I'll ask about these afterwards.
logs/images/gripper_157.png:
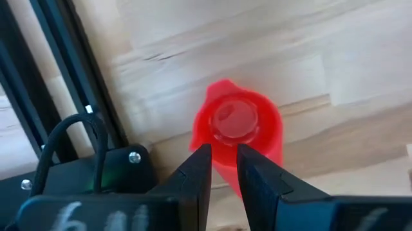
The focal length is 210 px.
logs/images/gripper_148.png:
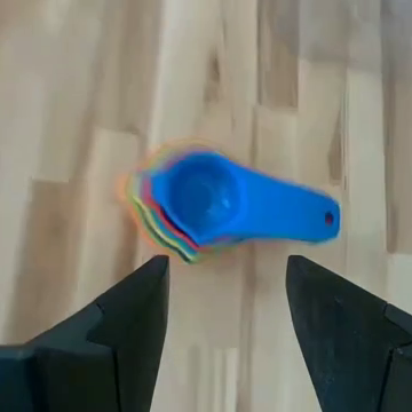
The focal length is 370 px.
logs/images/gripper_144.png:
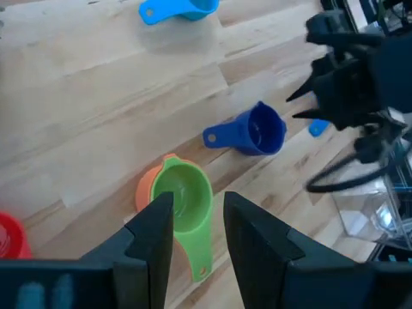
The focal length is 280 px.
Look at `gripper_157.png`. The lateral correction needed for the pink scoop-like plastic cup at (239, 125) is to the right.
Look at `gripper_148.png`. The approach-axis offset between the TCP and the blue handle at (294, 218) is 14 centimeters.
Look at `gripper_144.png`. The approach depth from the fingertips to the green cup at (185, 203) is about 22 centimeters.
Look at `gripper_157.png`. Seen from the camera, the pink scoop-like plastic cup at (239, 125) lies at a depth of 16 centimeters.
